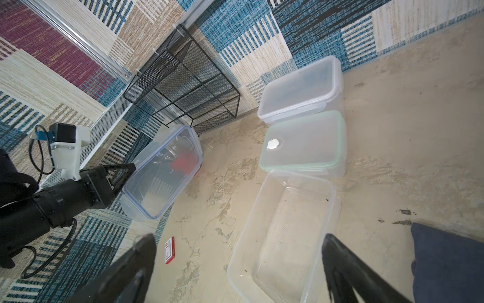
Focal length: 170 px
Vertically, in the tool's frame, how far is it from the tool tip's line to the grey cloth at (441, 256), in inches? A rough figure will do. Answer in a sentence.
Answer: In the gripper frame, the vertical correction needed to align with the grey cloth at (441, 256) is 5 inches down.
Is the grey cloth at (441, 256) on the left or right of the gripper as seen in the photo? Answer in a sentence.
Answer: Relative to the end effector, the grey cloth at (441, 256) falls on the right.
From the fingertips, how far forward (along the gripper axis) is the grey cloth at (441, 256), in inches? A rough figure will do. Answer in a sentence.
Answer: Looking down the gripper's axis, the fingertips are behind the grey cloth at (441, 256) by 3 inches.
